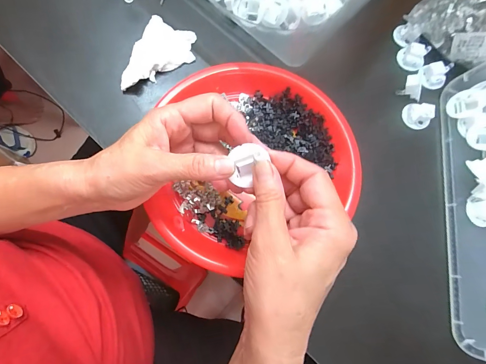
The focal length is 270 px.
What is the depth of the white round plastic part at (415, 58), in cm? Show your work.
Edges: (418, 42), (406, 71)
True size ≈ 3.9 cm
Size in pixels = √((418 - 406)² + (71 - 42)²) = 31 px
Depth = focal length · true size / size in pixels = 270 · 3.9 / 31 = 34.0 cm
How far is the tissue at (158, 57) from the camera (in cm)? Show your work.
Edges: (158, 16), (123, 91)
True size ≈ 10.1 cm
Size in pixels = √((158 - 123)² + (91 - 16)²) = 83 px
Depth = focal length · true size / size in pixels = 270 · 10.1 / 83 = 32.9 cm
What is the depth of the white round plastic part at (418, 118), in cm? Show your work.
Edges: (401, 115), (435, 115)
True size ≈ 4.1 cm
Size in pixels = 435 - 401 = 34 px
Depth = focal length · true size / size in pixels = 270 · 4.1 / 34 = 32.6 cm
